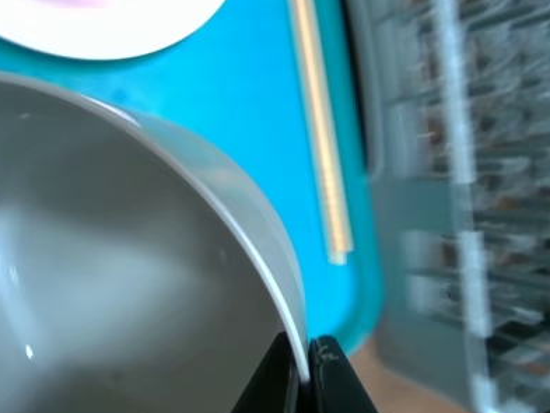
Q: Pixel (x=80, y=338): more than 7 centimeters from the lens or not? Yes or no?
A: yes
Q: Please tell me whether pixel (x=65, y=346) or pixel (x=379, y=130) is farther from the camera.
A: pixel (x=379, y=130)
Q: checking depth order, pixel (x=363, y=233) or pixel (x=505, y=195) nearer the camera?
A: pixel (x=363, y=233)
Q: Hey, which is nearer the camera, pixel (x=545, y=62) or pixel (x=122, y=241)?
A: pixel (x=122, y=241)
Q: Calculate the distance from pixel (x=379, y=130) to pixel (x=505, y=195). Measure in centimetres. Number only.
A: 17.5
